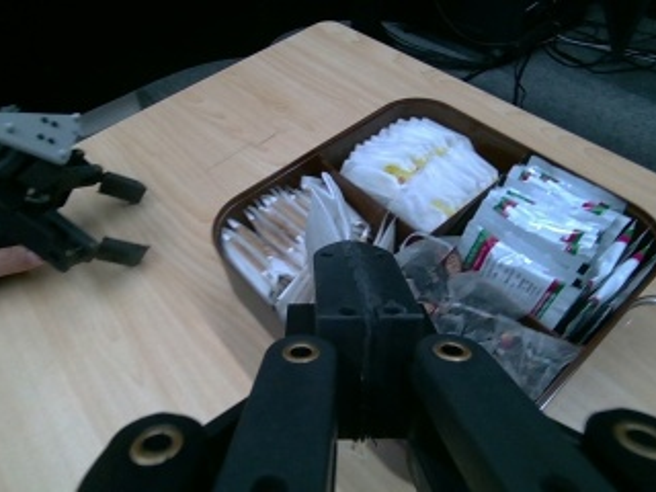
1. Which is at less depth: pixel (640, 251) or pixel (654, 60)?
Pixel (640, 251).
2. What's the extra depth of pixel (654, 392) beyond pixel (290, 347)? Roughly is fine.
24 cm.
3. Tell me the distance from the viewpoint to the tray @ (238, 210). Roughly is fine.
36 cm.
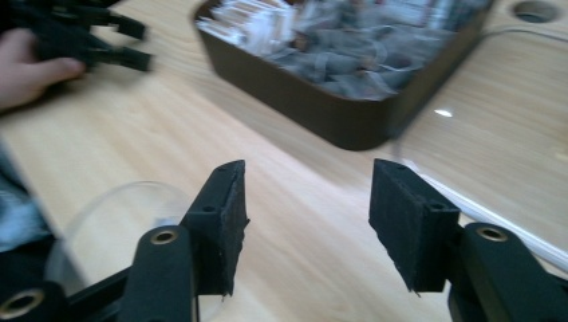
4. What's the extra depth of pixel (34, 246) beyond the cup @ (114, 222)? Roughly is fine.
4 cm.
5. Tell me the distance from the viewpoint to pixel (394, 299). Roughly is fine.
19 cm.
